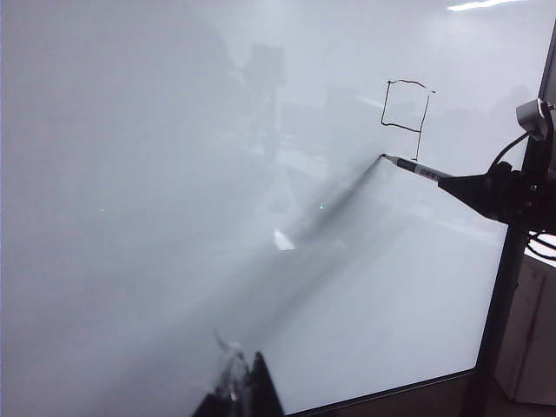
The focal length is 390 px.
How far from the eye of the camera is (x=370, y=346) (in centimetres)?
65.7

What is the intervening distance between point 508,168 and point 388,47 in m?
0.209

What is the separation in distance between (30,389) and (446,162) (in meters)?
0.621

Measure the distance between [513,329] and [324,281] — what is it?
60.68 inches

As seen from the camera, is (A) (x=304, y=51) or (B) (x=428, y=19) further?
(B) (x=428, y=19)

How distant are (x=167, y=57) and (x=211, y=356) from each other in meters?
0.383

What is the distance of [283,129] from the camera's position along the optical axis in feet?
1.552

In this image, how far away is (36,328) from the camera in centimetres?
43.8

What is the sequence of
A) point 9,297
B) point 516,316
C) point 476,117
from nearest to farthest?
point 9,297, point 476,117, point 516,316

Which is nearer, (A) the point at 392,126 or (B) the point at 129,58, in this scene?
(B) the point at 129,58

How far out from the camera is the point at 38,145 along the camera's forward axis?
379mm

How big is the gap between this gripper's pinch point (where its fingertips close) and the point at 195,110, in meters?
0.370

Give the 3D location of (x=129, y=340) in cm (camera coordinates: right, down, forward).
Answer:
(-19.1, 16.0, 48.6)

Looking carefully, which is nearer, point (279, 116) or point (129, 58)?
point (129, 58)

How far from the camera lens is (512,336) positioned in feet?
5.673

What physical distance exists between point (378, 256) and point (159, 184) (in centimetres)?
34.0

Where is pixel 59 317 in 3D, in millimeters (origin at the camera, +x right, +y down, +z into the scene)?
(-253, 121, 443)

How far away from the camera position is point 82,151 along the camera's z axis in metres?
0.395

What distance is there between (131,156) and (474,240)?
1.831ft

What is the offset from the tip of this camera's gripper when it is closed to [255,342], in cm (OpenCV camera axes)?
(-3.3, 15.2, 46.8)

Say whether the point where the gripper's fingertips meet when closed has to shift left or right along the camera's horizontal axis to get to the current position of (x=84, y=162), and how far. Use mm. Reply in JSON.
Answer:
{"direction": "left", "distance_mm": 193}

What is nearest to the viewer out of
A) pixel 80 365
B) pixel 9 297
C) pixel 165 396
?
pixel 9 297

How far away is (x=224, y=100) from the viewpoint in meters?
0.433

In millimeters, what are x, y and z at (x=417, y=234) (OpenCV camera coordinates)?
(206, 38, 617)

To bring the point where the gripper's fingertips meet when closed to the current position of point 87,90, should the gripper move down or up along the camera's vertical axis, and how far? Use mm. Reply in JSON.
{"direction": "up", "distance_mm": 152}

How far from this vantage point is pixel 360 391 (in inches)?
26.88

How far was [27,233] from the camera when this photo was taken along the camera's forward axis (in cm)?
40.1
